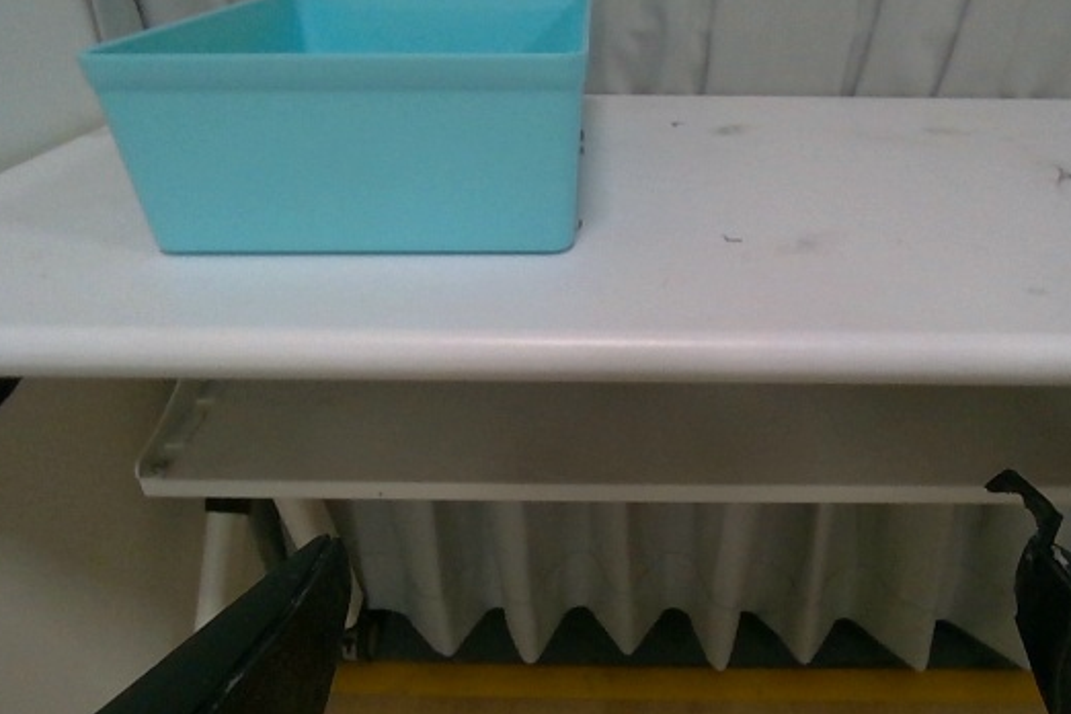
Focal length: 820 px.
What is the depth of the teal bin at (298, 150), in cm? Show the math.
Real span: about 24.0 cm
Opposite edges: (109, 119), (579, 119)
Span in pixels = 579 - 109 = 470 px
Distance from the camera = focal length * real span / span in pixels = 820 * 24.0 / 470 = 41.9 cm
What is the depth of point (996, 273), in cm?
44.4
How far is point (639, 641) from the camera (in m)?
0.95
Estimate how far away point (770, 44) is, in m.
0.68
